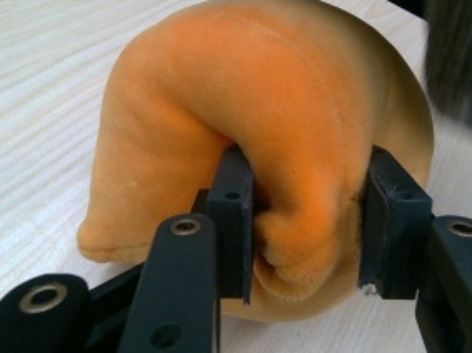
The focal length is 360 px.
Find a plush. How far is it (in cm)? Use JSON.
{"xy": [262, 74], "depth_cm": 8.0}
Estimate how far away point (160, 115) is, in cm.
9.3
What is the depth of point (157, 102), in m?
0.09
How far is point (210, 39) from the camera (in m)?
0.09
